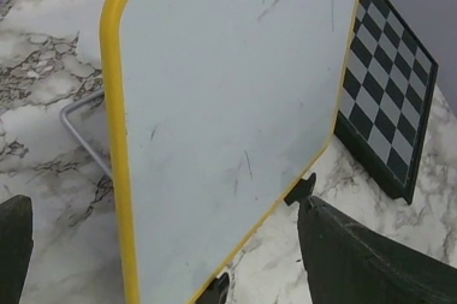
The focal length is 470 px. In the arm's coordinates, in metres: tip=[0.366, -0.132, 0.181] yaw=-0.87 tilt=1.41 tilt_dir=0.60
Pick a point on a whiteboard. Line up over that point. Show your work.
Whiteboard: at (224, 41)
Where the gripper would land: (13, 297)
Error right in the picture ≈ 0.042 m
Error up in the picture ≈ 0.104 m
Picture right, in the arm's axes = (cos(yaw), sin(yaw)) = (cos(-0.87), sin(-0.87)) = (0.645, -0.764)
Picture up, in the arm's axes = (-sin(yaw), cos(yaw)) = (0.764, 0.645)
Move = error right · picture right + error up · picture up = 0.042 · (0.645, -0.764) + 0.104 · (0.764, 0.645) = (0.107, 0.035) m
New position = tip + move = (0.366, -0.132) + (0.107, 0.035) = (0.473, -0.097) m
Length of the move = √(0.107² + 0.035²) = 0.113 m
Lined up already (within 0.02 m)? 0.113 ≥ 0.02, so no
